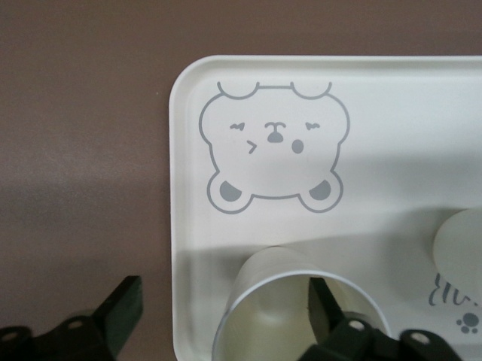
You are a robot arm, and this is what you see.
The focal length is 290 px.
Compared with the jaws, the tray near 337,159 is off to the right.
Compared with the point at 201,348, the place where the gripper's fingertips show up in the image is higher.
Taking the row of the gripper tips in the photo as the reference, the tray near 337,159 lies above it.
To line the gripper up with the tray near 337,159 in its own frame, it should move 7.5 cm right and 7.5 cm up.
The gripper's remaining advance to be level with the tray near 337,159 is 4.5 cm.
